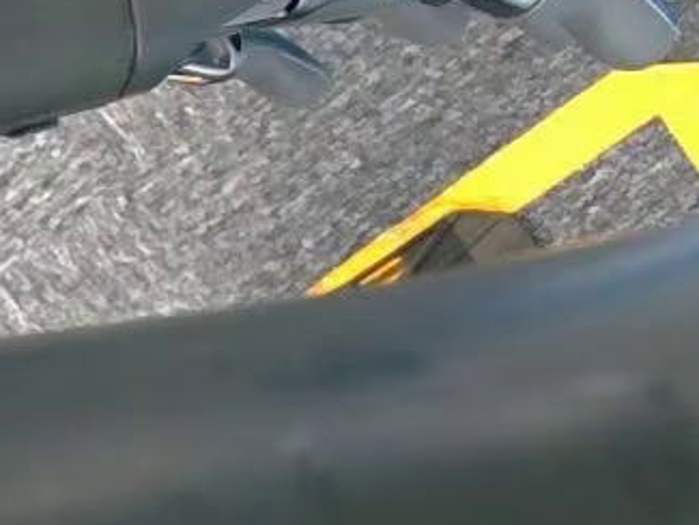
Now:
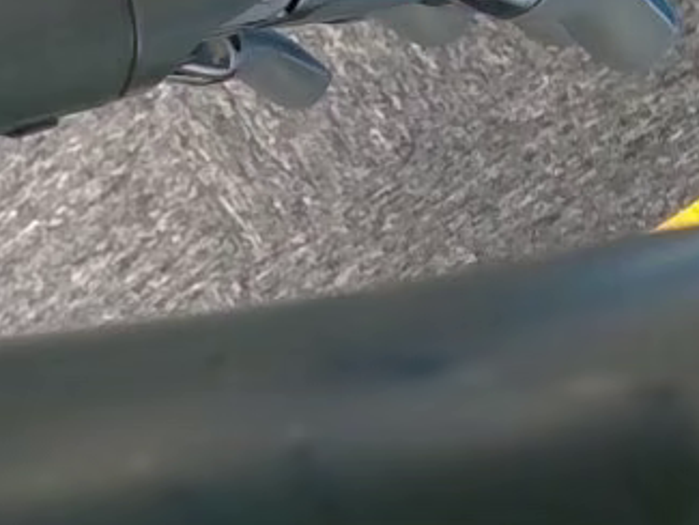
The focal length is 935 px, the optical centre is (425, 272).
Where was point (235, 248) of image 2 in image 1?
[118, 162]
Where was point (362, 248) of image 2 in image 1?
[248, 157]
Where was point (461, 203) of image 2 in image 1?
[344, 109]
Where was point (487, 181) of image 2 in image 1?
[369, 87]
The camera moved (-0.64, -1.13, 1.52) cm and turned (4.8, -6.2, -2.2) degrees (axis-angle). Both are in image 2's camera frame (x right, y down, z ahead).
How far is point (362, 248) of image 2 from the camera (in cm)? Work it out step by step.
Match in image 1: (248, 157)
Lens distortion: small
With the camera's turn undone = (248, 157) rotated by (-4.8, 6.2, 2.2) degrees = (355, 232)
Disparity in y = 232 − 248 = -16 px
Pixels from centre = 232 − 272 = -40 px
Depth = (focal length × move down − pixels from centre × move ahead) ÷ disparity = (935 × (-1.13) − (-40) × 1.52) ÷ (-16) = (-1056.55 − (-60.8)) ÷ (-16) = -995.75 ÷ (-16) = 62.2 cm
